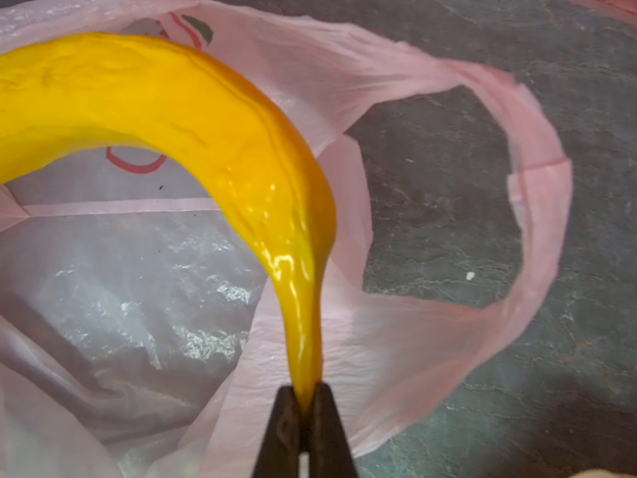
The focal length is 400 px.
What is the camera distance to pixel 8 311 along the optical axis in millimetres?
290

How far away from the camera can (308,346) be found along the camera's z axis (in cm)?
9.1

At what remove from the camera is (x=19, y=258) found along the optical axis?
0.970ft

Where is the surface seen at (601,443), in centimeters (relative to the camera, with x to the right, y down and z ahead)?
(20.2, 13.5, 32.5)

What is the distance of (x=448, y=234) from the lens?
1.104 feet

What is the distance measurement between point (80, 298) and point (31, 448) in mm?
89

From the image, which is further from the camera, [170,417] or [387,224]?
[387,224]

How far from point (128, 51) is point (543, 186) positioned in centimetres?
11.0

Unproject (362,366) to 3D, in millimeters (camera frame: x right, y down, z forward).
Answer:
(20, 54, 199)

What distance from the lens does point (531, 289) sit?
118 mm

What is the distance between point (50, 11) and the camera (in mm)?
158

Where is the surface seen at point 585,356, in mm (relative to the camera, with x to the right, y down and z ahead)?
(201, 81, 334)

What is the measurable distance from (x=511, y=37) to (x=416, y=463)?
34.8 cm

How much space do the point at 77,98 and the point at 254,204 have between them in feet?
0.185

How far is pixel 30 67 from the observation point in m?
0.101

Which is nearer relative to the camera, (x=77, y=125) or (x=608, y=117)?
(x=77, y=125)

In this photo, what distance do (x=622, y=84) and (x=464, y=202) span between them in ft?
0.639

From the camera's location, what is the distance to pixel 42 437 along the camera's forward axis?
25.4 cm

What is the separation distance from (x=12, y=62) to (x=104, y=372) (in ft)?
0.786

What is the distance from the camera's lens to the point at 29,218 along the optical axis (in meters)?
0.300

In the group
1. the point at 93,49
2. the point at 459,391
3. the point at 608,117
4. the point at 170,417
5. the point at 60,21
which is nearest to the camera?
the point at 93,49

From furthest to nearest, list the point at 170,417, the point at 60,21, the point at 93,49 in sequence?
the point at 170,417 → the point at 60,21 → the point at 93,49

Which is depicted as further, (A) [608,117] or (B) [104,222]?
(A) [608,117]
